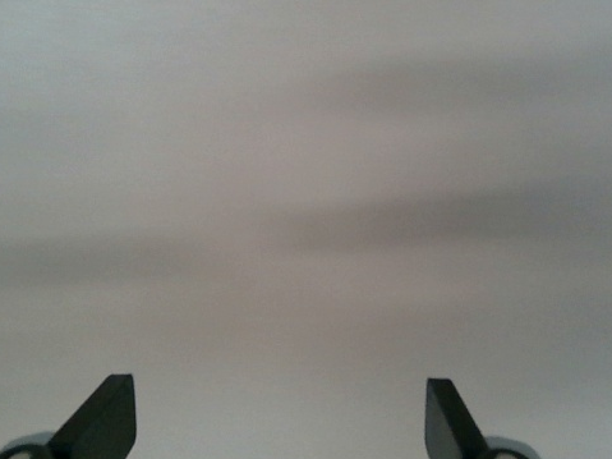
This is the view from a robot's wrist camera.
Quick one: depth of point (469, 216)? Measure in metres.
0.346
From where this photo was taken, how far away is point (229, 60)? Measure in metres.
0.308
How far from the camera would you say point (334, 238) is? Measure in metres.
0.355
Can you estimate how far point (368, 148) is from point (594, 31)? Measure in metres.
0.158
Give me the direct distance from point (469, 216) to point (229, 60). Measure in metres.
0.194
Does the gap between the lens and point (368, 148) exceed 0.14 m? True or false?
True.
